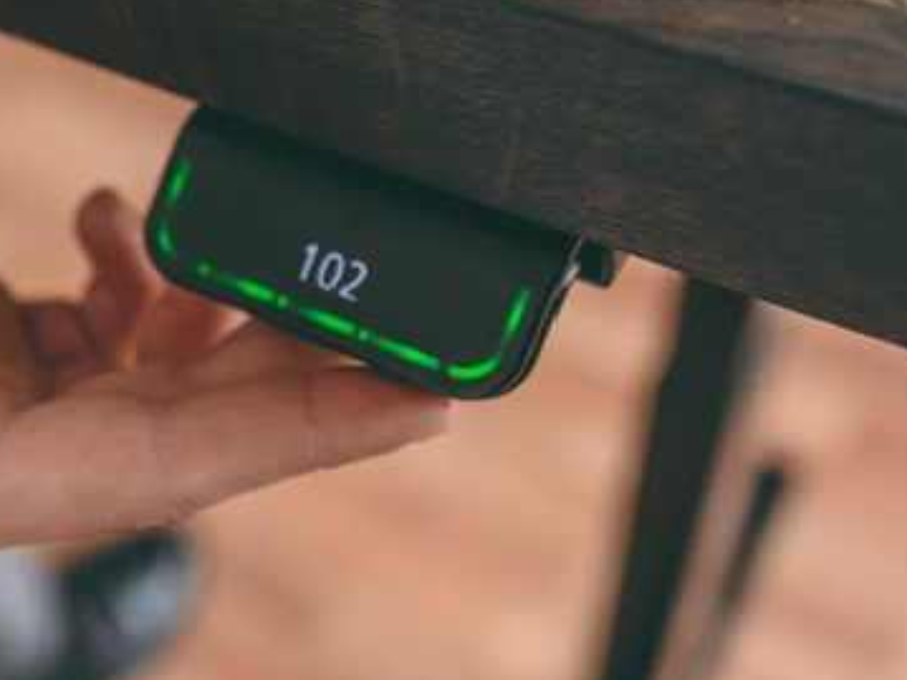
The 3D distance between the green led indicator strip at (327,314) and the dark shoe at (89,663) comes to 21.4 inches.
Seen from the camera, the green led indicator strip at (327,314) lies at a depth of 20.1 inches.
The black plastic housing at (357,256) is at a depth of 19.9 inches.
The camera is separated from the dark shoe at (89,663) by 40.4 inches.
